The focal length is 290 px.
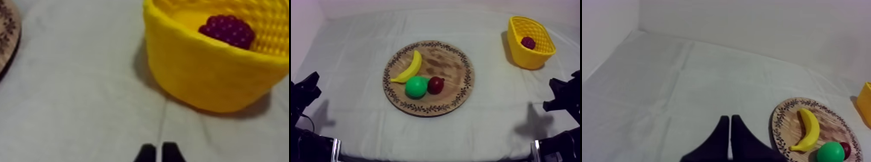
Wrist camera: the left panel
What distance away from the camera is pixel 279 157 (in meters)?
0.302

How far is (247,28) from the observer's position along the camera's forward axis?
38.4 cm

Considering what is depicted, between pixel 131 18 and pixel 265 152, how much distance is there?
261 mm

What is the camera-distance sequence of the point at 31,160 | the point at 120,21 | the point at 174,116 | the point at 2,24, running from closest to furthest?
the point at 31,160, the point at 174,116, the point at 2,24, the point at 120,21

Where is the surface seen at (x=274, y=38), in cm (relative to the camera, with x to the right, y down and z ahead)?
(17.5, -5.9, 36.2)

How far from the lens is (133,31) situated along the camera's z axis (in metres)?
0.403

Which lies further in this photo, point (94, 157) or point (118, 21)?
point (118, 21)

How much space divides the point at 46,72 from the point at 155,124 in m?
0.143

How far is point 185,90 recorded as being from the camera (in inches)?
12.10

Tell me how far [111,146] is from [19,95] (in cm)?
11.9

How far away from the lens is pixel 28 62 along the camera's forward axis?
338 millimetres

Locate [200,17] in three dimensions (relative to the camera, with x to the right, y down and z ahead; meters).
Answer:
(0.087, -0.100, 0.441)

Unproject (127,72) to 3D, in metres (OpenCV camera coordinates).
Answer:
(-0.021, -0.010, 0.350)

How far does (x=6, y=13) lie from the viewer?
378 mm

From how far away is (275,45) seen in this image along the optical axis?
352 millimetres

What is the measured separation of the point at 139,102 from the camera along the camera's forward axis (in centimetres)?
32.4

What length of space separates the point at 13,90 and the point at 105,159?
0.436ft

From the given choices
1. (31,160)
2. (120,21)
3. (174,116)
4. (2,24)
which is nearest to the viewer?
(31,160)

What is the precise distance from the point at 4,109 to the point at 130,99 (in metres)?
0.142

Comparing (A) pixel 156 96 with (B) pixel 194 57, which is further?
(A) pixel 156 96

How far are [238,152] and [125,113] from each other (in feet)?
0.429

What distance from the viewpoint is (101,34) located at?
1.272ft

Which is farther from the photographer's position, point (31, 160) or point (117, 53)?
point (117, 53)
